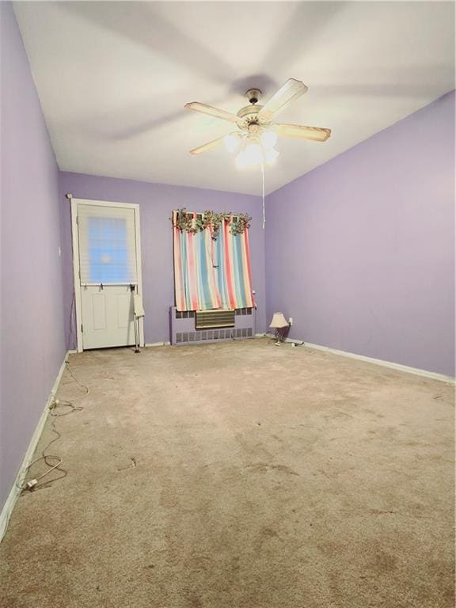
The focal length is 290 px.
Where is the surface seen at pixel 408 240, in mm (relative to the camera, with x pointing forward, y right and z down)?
(3082, 1918, -676)

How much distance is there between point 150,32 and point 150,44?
0.10m

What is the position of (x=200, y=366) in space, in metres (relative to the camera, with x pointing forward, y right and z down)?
(3.48, -0.33, 0.74)

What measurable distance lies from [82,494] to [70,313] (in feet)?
11.8

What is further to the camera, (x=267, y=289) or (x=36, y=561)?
(x=267, y=289)

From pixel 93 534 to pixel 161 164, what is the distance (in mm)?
4187

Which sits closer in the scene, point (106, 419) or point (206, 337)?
point (106, 419)

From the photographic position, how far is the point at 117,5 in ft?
5.87

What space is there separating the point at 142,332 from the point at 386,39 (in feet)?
14.5

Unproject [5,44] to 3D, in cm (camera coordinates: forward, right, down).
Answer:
(157, -120, -140)

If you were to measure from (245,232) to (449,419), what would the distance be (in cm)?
421

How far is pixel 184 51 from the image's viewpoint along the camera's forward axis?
2139mm

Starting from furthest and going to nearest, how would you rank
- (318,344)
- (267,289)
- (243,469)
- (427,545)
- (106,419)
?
(267,289)
(318,344)
(106,419)
(243,469)
(427,545)

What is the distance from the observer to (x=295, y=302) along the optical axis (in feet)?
16.0

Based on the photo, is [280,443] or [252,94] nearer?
[280,443]

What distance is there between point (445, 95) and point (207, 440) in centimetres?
366

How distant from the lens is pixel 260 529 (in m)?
1.05

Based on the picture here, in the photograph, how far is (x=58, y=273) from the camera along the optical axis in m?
3.73

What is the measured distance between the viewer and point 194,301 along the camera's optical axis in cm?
498

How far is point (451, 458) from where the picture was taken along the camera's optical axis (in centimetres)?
148

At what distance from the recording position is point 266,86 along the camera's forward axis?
8.31ft

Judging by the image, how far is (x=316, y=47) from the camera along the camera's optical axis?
2.13m

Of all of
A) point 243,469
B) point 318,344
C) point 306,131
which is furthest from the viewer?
point 318,344
